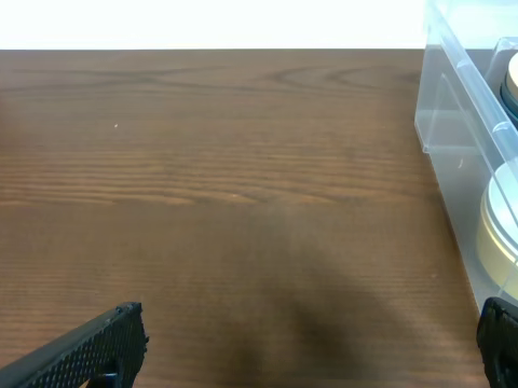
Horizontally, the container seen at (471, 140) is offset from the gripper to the right.
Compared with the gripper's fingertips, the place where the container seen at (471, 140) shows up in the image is higher.
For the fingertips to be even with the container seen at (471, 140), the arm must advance 7.3 in.
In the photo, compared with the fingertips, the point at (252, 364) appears lower.
